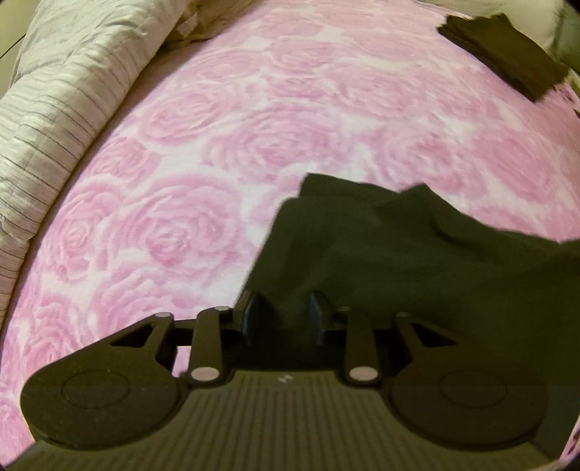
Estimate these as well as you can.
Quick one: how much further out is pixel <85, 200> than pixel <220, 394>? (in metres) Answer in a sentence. Pixel <85, 200> is farther by 0.181 m.
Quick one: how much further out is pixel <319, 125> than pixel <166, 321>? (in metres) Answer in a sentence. Pixel <319, 125> is farther by 0.168 m.
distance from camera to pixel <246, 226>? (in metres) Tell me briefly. Depth: 0.216 m.
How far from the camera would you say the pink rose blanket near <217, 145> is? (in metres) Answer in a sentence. The pink rose blanket near <217, 145> sits about 0.252 m away.
